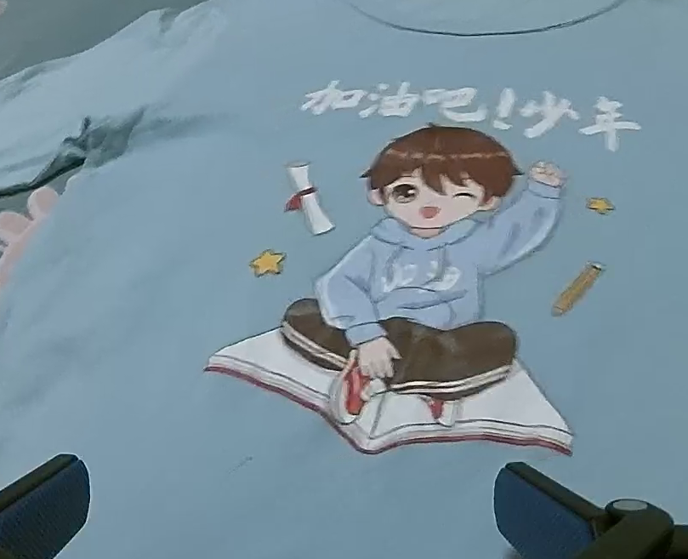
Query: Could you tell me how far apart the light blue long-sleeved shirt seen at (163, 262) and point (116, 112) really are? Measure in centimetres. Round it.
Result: 11cm
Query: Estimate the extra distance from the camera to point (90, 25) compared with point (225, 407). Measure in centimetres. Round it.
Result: 22cm
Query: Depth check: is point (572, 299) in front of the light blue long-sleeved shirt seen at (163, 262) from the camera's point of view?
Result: Yes
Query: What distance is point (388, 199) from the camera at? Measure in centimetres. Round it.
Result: 27cm
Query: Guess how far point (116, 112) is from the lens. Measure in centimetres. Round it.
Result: 33cm
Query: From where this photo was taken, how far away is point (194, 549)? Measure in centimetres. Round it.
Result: 19cm
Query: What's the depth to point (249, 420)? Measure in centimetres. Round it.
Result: 21cm
